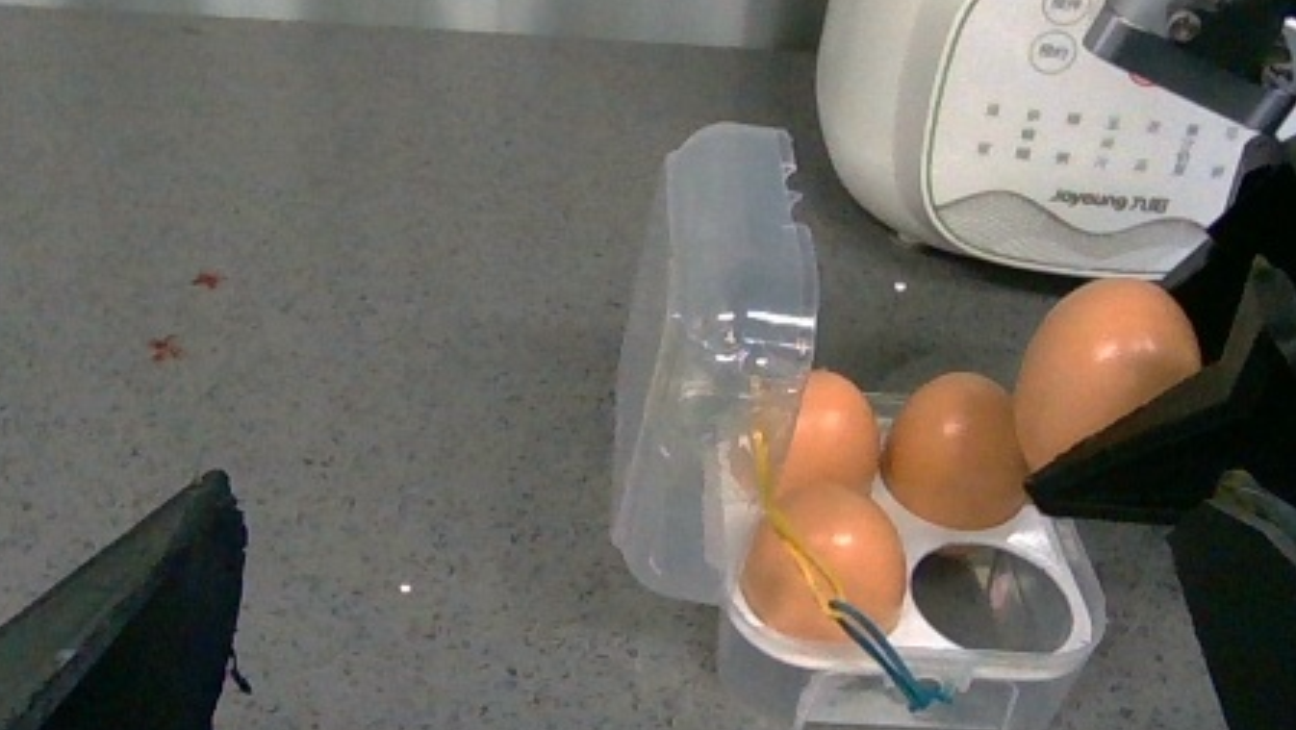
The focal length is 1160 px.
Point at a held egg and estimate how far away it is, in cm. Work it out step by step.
Pixel: (1109, 373)
Opposite edges: (1013, 409), (1178, 304)
Size in pixels = sqrt((1178 - 1013)**2 + (409 - 304)**2) = 196 px
True size ~ 4.7 cm
Distance from the camera = focal length * true size / size in pixels = 1160 * 4.7 / 196 = 27.8 cm
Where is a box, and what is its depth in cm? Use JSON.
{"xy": [841, 676], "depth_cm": 28.7}
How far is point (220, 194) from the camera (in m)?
0.532
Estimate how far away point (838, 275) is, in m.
0.502
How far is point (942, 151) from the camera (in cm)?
45.2
